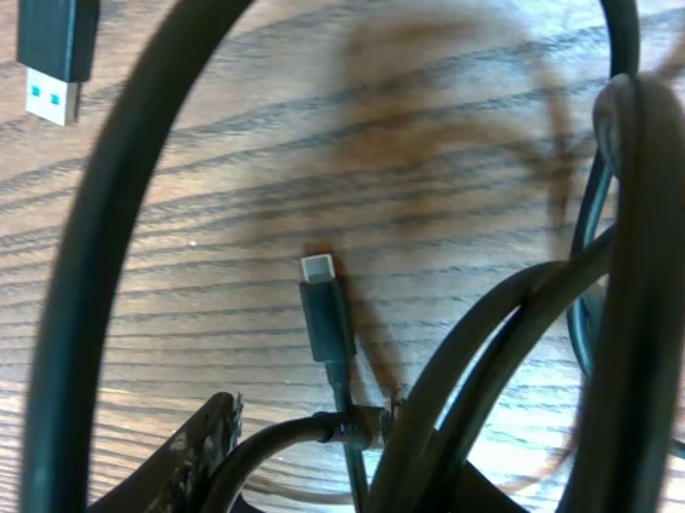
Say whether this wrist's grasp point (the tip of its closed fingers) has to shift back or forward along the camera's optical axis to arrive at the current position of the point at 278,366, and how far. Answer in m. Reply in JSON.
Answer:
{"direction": "forward", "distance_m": 0.045}

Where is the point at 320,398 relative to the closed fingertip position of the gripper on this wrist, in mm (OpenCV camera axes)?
(-1, 9, 46)

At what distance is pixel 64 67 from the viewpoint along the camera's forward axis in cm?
11.4

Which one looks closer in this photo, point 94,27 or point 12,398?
point 94,27

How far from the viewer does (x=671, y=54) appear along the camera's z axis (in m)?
0.099

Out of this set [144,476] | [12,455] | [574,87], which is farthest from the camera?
[12,455]

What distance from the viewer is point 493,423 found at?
13.5 cm

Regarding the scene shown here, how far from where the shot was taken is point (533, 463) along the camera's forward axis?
137mm

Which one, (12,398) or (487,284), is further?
(12,398)

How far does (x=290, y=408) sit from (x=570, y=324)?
8.3 centimetres

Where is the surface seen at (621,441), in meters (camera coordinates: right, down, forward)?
(0.024, 0.016, 0.041)

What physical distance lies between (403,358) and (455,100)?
0.070 meters

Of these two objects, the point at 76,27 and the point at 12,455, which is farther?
the point at 12,455

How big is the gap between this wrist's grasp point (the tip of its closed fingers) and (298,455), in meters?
0.064

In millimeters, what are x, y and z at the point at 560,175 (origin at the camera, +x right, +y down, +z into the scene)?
(50, -19, 110)

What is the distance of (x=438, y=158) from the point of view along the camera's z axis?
11.3cm

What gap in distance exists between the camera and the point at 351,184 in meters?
0.118

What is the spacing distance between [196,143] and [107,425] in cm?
10.8

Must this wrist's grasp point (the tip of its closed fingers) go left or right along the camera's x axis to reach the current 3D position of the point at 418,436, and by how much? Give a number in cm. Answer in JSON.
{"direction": "right", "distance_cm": 1.8}

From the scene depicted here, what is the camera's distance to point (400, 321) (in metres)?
0.129

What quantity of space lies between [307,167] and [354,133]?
1.5 centimetres

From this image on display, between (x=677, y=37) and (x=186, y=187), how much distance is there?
4.62 inches

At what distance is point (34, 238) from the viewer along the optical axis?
0.138m

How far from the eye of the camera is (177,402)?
15.1 cm

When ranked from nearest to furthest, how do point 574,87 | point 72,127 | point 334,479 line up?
point 574,87 < point 72,127 < point 334,479

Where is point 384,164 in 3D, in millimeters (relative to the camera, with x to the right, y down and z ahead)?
(10, -23, 115)
